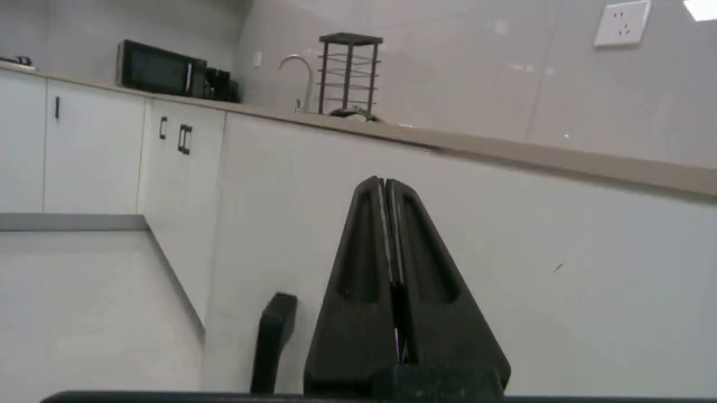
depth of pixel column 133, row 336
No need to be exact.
125 centimetres
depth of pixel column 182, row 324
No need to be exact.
142 centimetres
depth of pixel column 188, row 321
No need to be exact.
144 centimetres
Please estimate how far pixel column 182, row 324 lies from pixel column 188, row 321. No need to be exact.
3 centimetres
